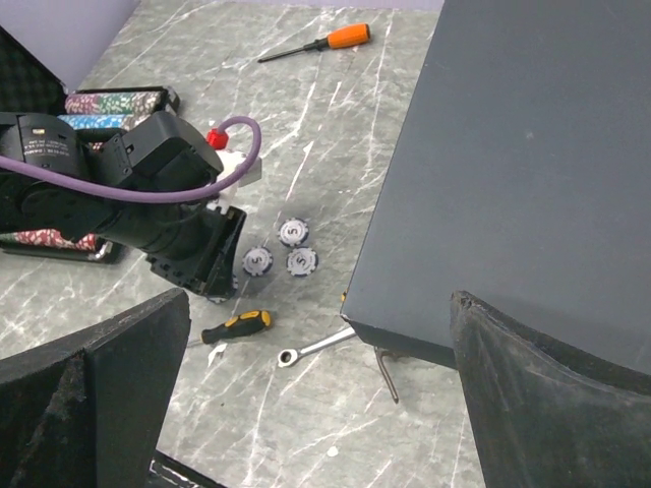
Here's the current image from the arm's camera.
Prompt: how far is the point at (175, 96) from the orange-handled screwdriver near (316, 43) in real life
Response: 24.1 centimeters

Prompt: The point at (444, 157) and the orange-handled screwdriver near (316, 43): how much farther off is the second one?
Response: 50.0 centimeters

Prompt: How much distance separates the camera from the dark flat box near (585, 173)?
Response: 17.3 centimeters

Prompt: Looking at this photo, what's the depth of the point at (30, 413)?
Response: 7.3 centimeters

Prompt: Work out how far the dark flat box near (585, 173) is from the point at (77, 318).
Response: 62.0 centimeters

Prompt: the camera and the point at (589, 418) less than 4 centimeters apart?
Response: No

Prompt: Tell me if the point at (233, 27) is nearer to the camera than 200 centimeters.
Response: Yes

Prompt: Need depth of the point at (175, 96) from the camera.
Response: 70.9 centimeters

